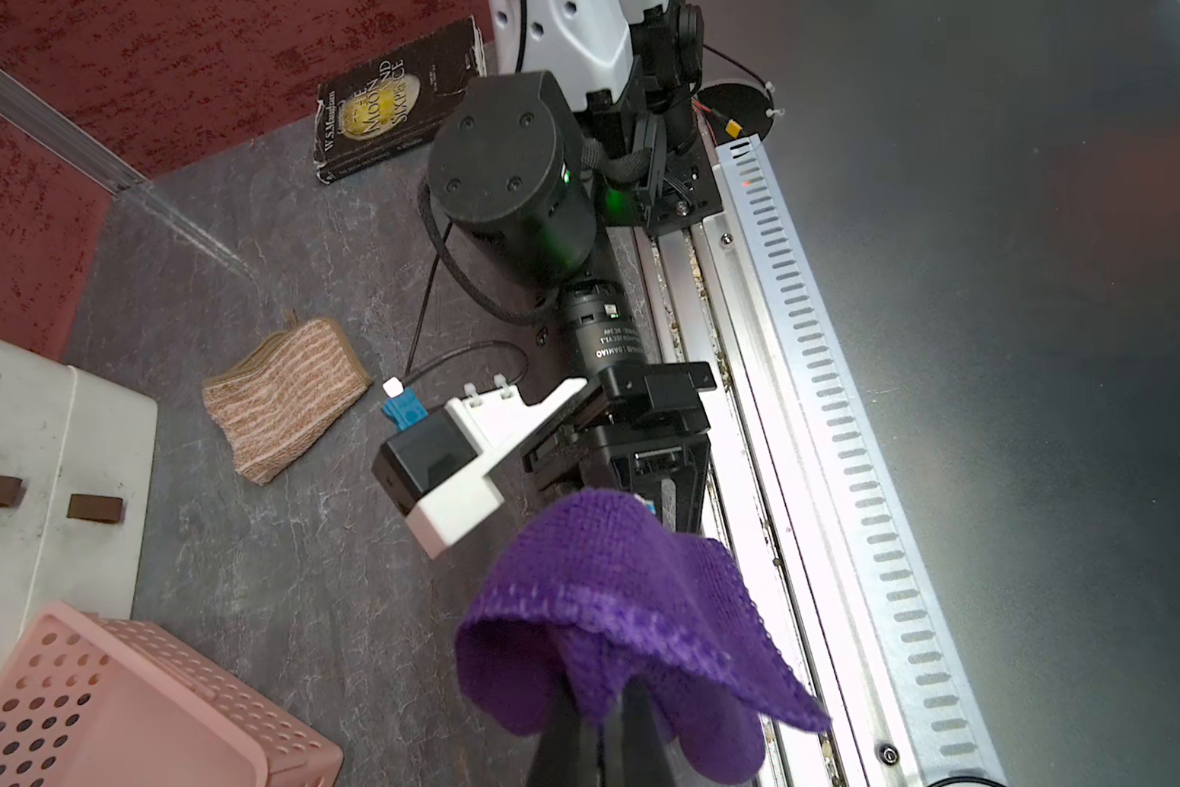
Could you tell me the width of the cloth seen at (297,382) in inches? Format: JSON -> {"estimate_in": 5.4}
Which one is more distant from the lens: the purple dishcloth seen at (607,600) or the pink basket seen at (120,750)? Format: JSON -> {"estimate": "pink basket"}
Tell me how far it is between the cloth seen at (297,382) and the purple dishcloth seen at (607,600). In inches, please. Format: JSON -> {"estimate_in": 19.6}
